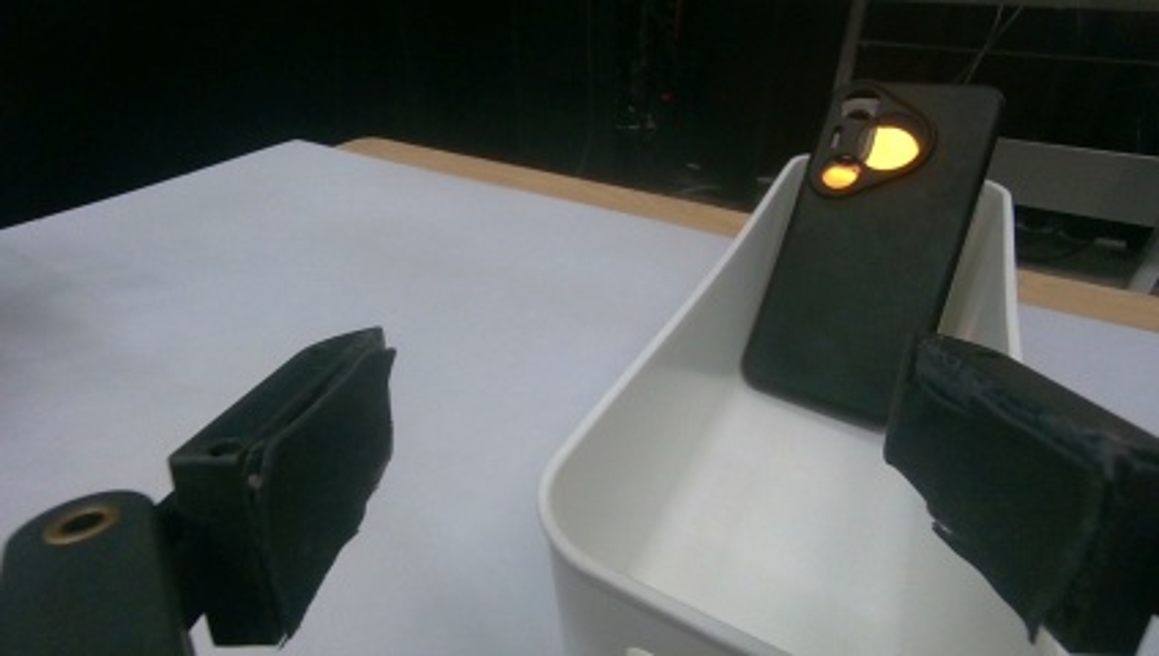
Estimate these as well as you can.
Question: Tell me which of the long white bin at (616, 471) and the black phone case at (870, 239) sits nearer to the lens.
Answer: the long white bin

